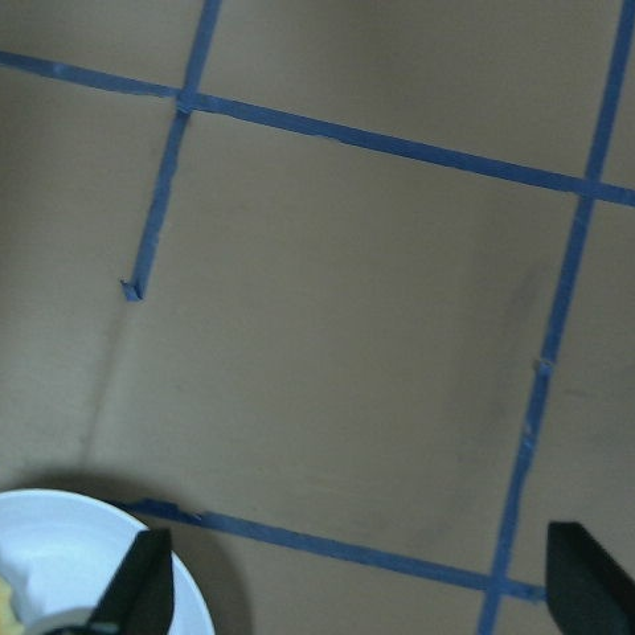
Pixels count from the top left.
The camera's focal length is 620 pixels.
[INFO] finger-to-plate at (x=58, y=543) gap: 0.264 meters
